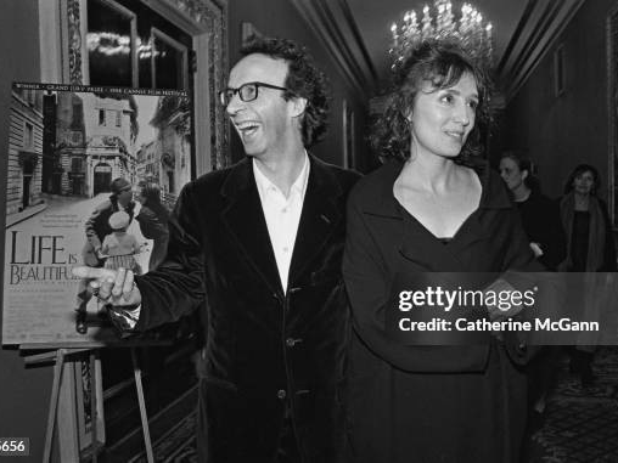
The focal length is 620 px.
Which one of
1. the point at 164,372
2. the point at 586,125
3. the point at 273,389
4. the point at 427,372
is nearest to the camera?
the point at 427,372

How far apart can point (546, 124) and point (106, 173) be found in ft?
33.9

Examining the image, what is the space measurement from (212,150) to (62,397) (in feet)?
7.61

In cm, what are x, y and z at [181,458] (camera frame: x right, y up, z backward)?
(-62, -111, -300)

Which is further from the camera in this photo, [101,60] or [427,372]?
[101,60]

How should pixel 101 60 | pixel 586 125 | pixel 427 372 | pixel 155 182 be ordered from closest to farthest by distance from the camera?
pixel 427 372, pixel 155 182, pixel 101 60, pixel 586 125

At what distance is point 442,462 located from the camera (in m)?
1.22

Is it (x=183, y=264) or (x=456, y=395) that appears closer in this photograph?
(x=456, y=395)

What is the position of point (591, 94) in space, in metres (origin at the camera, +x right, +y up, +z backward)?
(3.63, 1.77, -7.86)

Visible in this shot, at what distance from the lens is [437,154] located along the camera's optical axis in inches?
52.6

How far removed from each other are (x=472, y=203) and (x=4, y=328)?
1.73 m

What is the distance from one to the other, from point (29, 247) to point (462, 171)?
1.58 m

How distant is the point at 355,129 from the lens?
1394cm

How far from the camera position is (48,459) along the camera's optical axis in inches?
88.7

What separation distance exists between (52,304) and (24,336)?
149 millimetres

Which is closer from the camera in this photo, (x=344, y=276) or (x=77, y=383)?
(x=344, y=276)

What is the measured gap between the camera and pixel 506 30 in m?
10.2

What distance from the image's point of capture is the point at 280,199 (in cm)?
157

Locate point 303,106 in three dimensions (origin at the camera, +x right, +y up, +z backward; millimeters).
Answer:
(-14, 333, -1638)

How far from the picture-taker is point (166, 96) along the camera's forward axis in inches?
95.5

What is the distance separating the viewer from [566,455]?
296cm

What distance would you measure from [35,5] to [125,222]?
3.61 ft

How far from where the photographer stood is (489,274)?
125 centimetres
